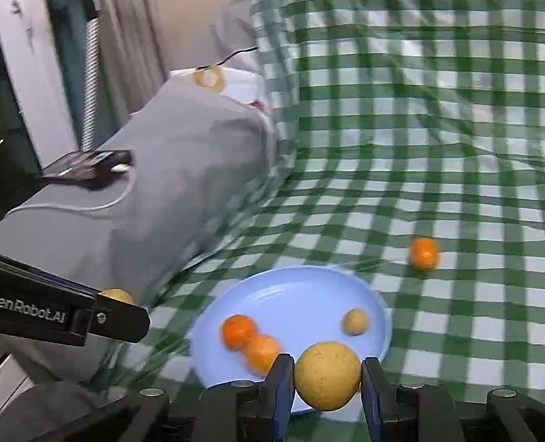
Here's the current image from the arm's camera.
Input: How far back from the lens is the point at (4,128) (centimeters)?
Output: About 155.0 centimeters from the camera.
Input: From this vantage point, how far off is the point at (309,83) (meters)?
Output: 0.753 meters or so.
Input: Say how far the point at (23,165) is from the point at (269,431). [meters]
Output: 1.977 meters or so.
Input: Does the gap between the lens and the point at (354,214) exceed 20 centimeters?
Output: yes
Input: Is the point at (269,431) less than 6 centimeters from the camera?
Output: no
